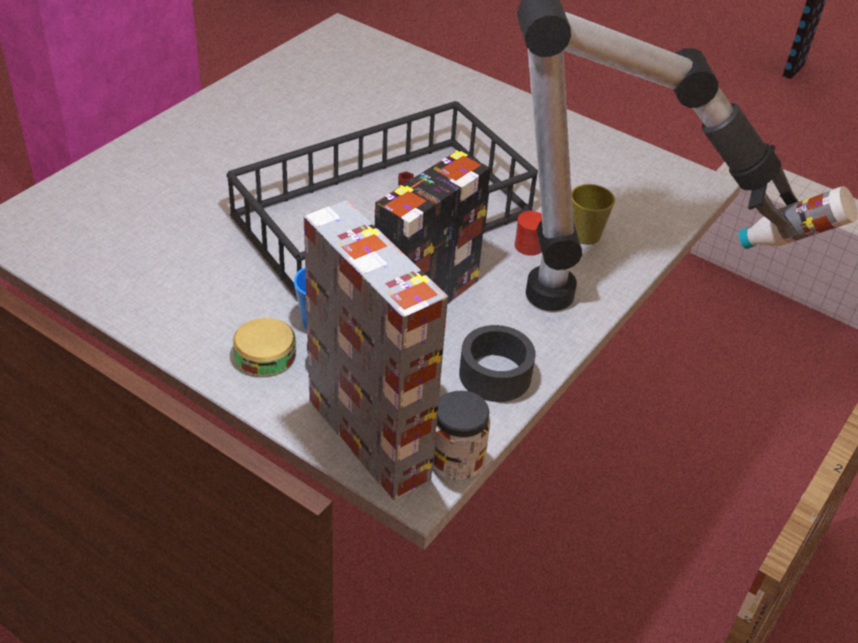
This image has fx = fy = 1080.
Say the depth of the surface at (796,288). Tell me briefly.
Approximately 9 ft.
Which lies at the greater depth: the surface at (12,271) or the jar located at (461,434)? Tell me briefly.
the surface at (12,271)
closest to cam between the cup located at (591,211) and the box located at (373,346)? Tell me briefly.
Going with the box.
